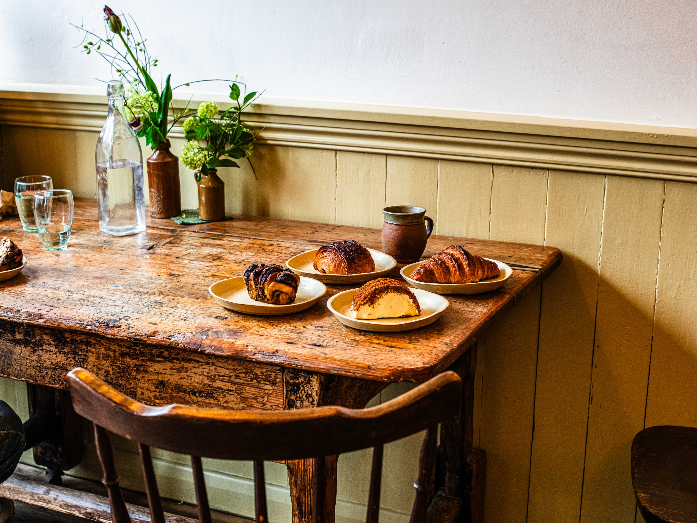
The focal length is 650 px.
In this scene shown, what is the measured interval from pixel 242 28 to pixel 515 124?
0.74 meters

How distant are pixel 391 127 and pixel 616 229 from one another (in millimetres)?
549

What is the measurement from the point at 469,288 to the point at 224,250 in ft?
1.83

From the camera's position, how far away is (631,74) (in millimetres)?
1336

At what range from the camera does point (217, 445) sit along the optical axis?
604mm

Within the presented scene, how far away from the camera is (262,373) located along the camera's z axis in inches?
36.3

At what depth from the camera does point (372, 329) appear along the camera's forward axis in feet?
3.16

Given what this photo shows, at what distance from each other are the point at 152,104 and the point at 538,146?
91 cm

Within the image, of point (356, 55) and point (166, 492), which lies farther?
point (166, 492)

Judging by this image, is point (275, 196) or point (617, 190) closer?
point (617, 190)

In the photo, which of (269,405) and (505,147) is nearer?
(269,405)

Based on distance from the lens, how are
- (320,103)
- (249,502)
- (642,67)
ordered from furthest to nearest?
(249,502) > (320,103) > (642,67)

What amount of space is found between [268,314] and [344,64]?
2.58 ft

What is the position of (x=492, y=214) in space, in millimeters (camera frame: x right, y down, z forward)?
(331, -109, 1490)

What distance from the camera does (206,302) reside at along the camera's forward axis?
3.58ft

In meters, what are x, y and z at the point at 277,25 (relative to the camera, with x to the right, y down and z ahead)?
(-0.18, -0.59, 1.61)

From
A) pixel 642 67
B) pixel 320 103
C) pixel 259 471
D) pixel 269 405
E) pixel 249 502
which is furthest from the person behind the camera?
pixel 249 502

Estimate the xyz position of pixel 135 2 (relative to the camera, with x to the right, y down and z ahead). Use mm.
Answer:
(-574, -699, 1746)

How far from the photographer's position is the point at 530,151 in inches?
55.7

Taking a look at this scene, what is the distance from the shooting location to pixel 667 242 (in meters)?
1.35

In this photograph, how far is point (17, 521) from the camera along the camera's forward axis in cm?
192

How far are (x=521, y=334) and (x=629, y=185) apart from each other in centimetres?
42

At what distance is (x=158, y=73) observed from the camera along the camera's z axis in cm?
176
